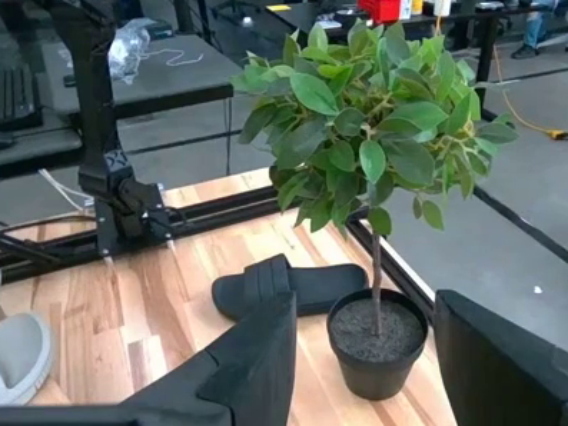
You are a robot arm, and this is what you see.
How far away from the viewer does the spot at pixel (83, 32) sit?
Approx. 26.3 inches
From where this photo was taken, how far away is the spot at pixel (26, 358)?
Approx. 18.1 inches
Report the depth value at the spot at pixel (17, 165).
Approx. 44.8 inches
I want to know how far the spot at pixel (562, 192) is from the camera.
Approx. 105.3 inches
